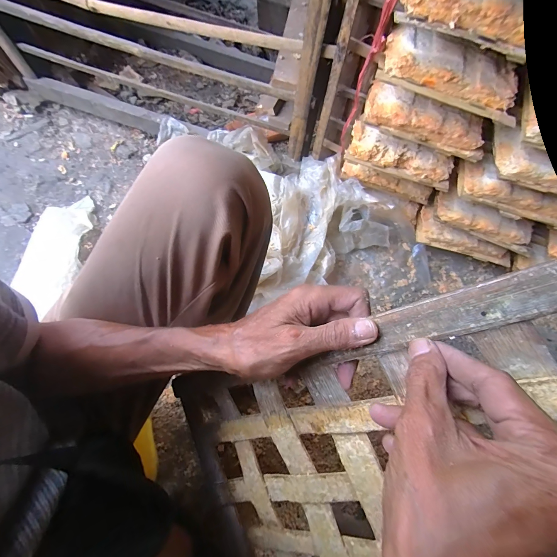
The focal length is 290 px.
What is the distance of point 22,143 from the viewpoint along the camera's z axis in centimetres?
87.8

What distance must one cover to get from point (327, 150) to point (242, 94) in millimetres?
427

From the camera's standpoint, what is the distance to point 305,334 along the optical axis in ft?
0.713

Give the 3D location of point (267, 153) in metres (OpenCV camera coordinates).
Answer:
(-0.031, -0.335, 0.772)

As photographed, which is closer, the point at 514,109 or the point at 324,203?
the point at 514,109

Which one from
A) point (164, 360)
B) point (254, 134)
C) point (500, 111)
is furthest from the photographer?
point (254, 134)

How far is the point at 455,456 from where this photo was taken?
0.136 meters

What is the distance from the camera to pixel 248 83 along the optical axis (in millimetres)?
650

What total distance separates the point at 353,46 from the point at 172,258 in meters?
0.531

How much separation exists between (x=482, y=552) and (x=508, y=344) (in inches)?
4.41

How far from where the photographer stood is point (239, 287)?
1.117ft

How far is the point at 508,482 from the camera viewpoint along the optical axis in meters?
0.120

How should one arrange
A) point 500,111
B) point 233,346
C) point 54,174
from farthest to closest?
point 54,174
point 500,111
point 233,346

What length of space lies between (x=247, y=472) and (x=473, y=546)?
0.276m

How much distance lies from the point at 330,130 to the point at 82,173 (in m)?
0.741

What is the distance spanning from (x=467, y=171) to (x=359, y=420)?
600 mm

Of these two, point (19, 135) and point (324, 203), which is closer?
point (324, 203)

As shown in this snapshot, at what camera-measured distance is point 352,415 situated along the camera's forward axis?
9.61 inches

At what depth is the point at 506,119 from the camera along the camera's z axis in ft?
1.522

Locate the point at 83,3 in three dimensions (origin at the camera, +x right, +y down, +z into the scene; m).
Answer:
(-0.403, -0.567, 0.593)

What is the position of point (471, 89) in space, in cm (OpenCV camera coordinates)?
(30.2, -29.5, 44.9)

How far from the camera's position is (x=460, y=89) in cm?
45.2

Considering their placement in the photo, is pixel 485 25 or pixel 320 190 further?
pixel 320 190
